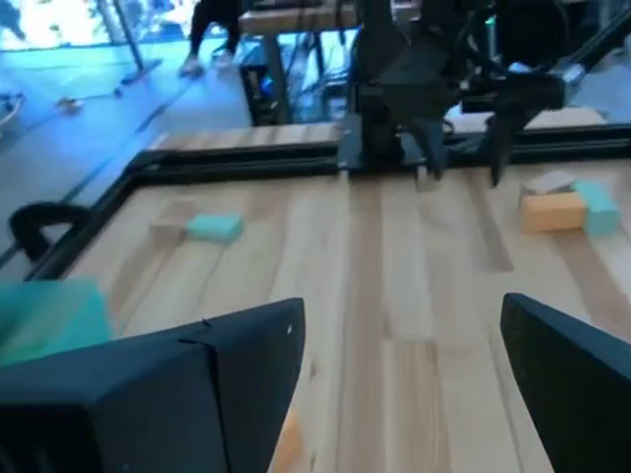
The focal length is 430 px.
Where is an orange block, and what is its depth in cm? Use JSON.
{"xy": [552, 210], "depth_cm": 46.0}
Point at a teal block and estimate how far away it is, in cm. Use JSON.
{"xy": [602, 208], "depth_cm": 45.1}
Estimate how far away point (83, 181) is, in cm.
242.6
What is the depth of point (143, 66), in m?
4.058
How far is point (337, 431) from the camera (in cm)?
30.8
